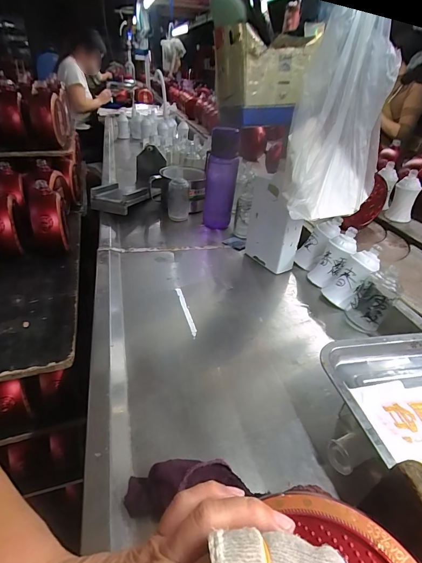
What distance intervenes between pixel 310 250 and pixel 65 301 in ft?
1.595

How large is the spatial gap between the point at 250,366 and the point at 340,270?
12.57 inches

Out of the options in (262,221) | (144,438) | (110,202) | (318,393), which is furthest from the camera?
(110,202)

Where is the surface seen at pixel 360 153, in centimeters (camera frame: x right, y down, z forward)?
(22.8, -19.5, 49.3)

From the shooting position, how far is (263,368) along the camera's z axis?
29.84 inches

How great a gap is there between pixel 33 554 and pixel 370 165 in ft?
2.002

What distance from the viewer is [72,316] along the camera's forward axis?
56.5 cm

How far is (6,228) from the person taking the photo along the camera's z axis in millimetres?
645

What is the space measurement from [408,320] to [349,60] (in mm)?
378

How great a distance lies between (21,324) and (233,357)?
0.456 meters

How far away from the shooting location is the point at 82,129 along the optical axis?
2356 mm

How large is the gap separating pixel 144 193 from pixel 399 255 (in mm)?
641

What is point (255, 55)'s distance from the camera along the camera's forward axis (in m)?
0.499

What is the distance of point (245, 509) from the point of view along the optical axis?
171mm

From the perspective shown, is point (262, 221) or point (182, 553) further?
point (262, 221)

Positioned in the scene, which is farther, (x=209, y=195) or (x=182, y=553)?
(x=209, y=195)

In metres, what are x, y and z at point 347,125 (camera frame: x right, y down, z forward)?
(0.192, -0.220, 0.455)

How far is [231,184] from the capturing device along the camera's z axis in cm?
80.0

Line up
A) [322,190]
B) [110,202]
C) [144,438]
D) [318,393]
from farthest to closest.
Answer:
[110,202], [318,393], [322,190], [144,438]

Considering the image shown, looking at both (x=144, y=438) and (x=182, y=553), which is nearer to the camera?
(x=182, y=553)

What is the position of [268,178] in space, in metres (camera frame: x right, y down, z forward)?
(0.109, -0.196, 0.615)

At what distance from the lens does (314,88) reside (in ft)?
1.500

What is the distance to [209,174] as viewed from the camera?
79.0cm
